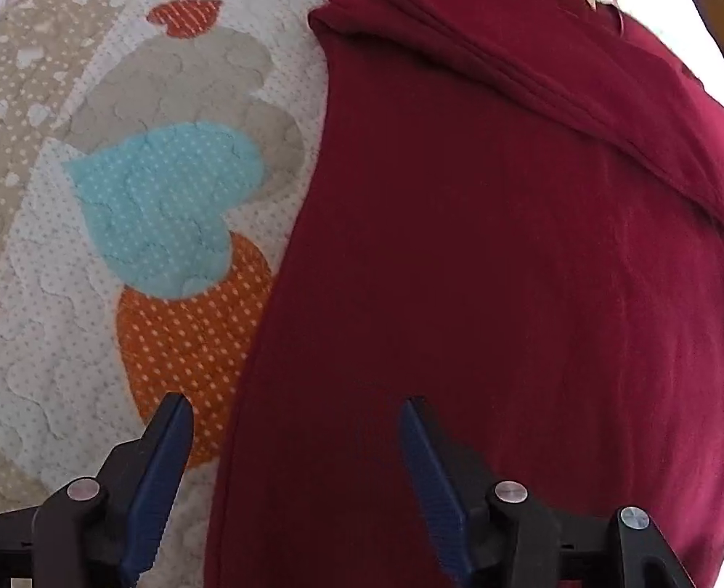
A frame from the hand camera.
Q1. Is the spot at pixel 99,27 or the spot at pixel 129,478 the nearer one? Answer in JSON.
A1. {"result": "spot at pixel 129,478"}

Q2. what's the gap in depth from the spot at pixel 457,222 to the spot at pixel 646,127
(Unit: cm) Answer in JSON.
A2. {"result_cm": 5.4}

Q3. distance from camera to the maroon garment located at 504,287 in cm? Answer in JSON.
A3. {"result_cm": 21.9}

Q4. Guess how far the spot at pixel 372,125 is from the lens. (Unit: cm) Answer in JSON.
A4. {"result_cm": 20.9}

Q5. What is the depth value of the spot at pixel 454,253 in cm? Answer in JSON.
A5. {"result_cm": 21.4}

